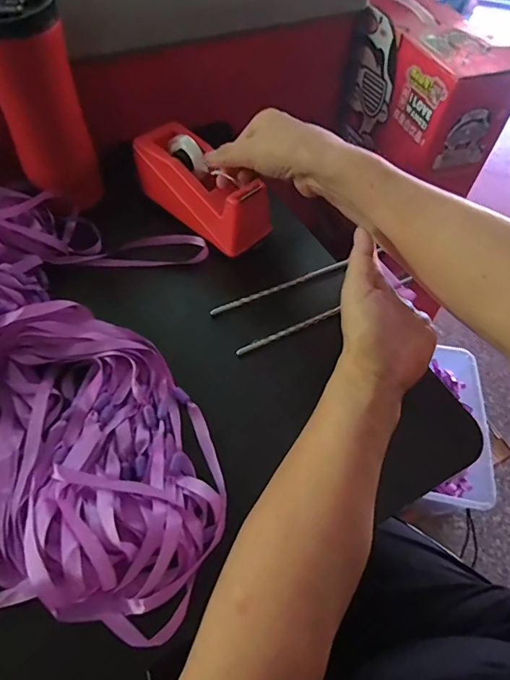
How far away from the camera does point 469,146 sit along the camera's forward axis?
1.799 feet

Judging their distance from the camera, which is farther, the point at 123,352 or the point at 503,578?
the point at 503,578

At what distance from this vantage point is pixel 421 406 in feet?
2.745

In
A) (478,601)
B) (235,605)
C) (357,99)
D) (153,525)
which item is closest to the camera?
(235,605)

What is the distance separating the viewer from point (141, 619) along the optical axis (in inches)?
10.70

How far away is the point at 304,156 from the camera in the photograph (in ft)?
1.149

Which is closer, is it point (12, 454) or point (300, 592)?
point (300, 592)

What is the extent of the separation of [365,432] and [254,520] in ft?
0.310

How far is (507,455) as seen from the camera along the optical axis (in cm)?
87.4

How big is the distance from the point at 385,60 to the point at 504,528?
104.9 cm

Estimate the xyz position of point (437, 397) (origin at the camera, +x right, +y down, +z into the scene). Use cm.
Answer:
(33.8, 10.7, 82.4)

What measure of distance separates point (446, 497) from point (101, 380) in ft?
1.906

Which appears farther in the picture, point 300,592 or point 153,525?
point 153,525

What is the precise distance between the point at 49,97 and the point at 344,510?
42.3 cm

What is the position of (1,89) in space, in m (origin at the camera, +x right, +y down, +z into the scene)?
(-0.221, -0.219, 0.387)

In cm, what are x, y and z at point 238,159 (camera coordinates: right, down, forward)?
(-1.5, -16.1, 39.5)

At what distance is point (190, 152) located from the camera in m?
0.434

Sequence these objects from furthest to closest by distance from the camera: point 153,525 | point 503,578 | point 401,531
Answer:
point 503,578, point 401,531, point 153,525

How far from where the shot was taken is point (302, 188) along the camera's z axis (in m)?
0.382

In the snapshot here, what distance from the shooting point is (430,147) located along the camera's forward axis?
53.4cm

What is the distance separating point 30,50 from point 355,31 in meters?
0.418

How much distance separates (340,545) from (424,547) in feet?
1.105

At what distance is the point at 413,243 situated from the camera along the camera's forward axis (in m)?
0.330
